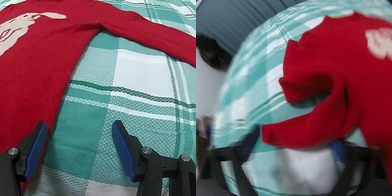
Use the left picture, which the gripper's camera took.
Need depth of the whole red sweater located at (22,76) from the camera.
16 centimeters
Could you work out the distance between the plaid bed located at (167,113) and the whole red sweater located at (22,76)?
19 centimeters
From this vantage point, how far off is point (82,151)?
13 centimeters
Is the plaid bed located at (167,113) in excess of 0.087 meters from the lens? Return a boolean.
True
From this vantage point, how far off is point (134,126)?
14 centimeters
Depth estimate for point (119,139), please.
10 centimeters
